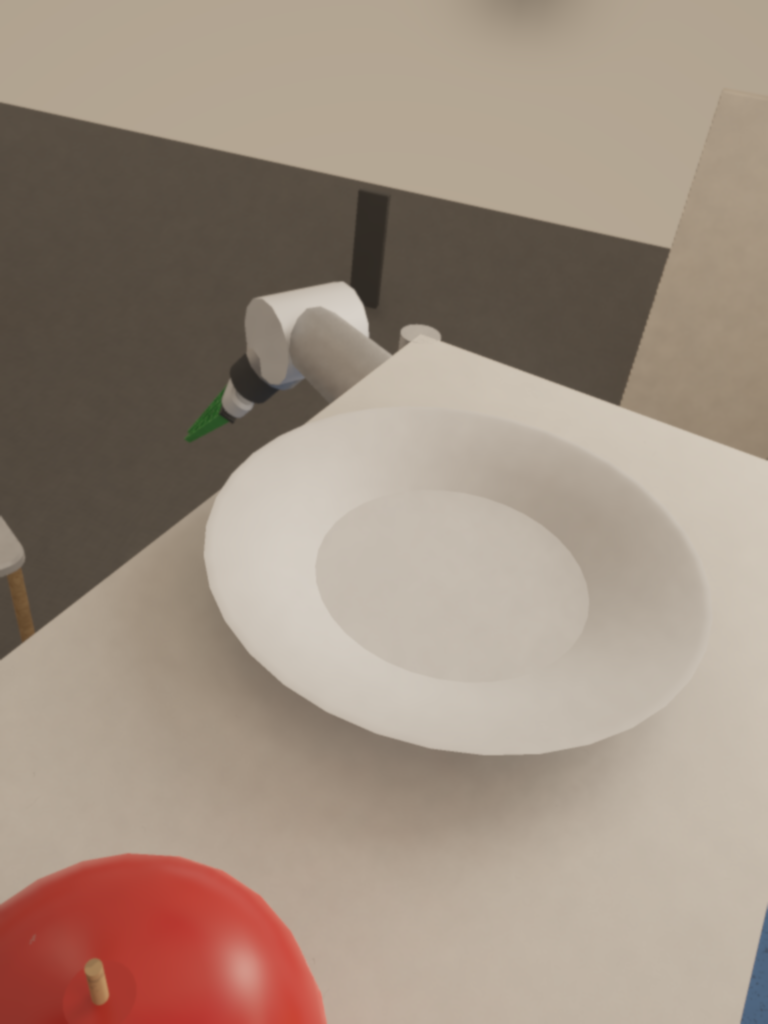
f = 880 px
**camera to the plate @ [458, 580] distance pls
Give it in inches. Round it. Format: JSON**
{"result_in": 12}

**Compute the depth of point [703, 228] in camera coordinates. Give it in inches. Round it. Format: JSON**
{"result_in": 97}

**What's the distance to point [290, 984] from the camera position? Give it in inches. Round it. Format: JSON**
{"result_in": 6}

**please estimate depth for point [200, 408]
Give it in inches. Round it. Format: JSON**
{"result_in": 117}

